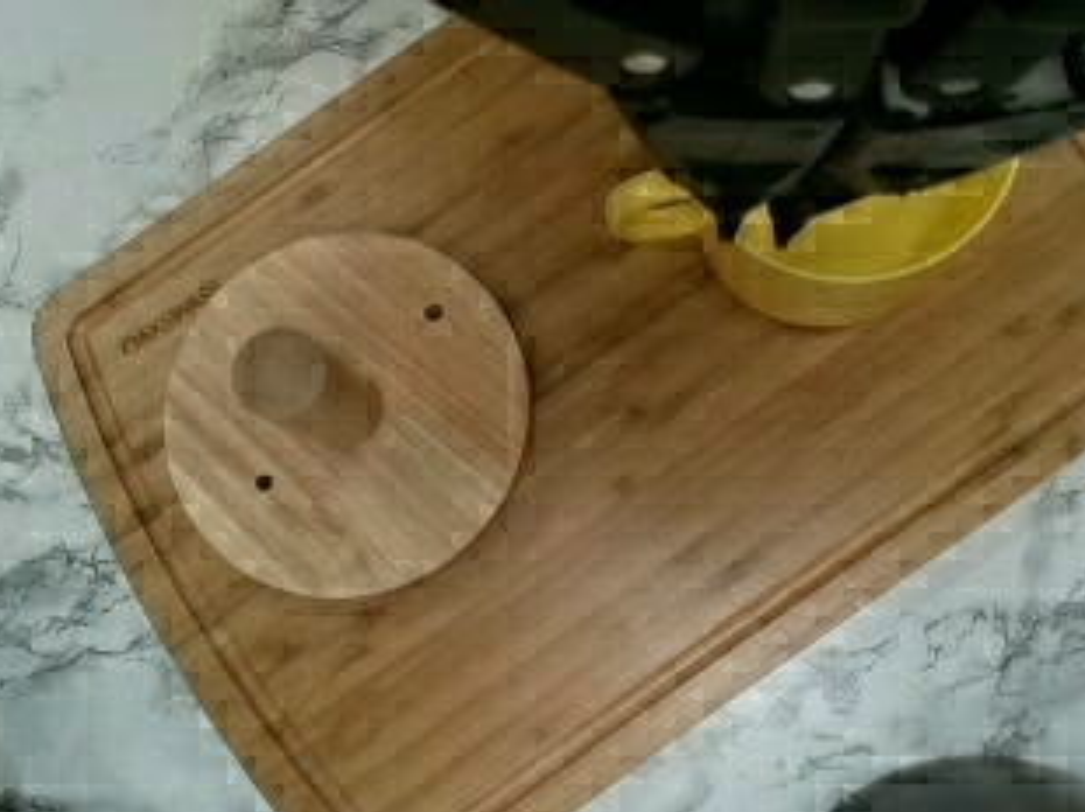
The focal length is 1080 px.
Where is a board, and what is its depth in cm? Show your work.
Position in the image: (768, 460)
Edges: (406, 53), (814, 639)
Size in pixels = √((814 - 406)² + (639 - 53)²) = 714 px
Actual size ≈ 30.1 cm
Depth = focal length · actual size / size in pixels = 1080 · 30.1 / 714 = 45.5 cm
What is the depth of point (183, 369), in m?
0.423
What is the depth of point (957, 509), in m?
0.417
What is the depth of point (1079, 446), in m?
0.419
